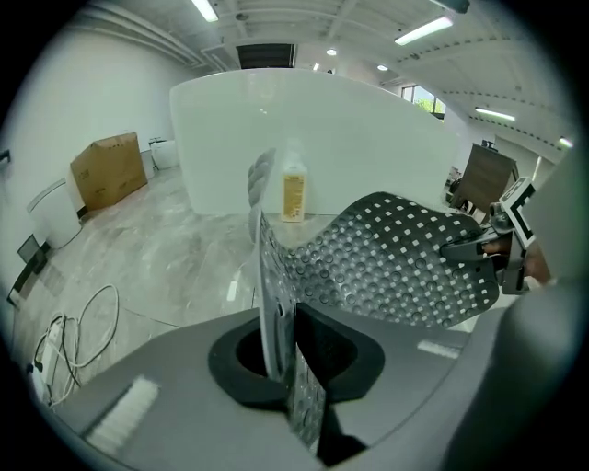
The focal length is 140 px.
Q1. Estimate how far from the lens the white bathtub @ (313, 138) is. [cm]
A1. 43.4 cm.

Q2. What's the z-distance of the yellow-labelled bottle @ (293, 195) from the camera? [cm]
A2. 50.4 cm.

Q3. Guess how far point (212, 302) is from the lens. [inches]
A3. 11.6 in.

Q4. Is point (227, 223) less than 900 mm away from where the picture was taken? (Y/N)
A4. Y.

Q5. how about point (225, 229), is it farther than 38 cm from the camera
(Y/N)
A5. Y.

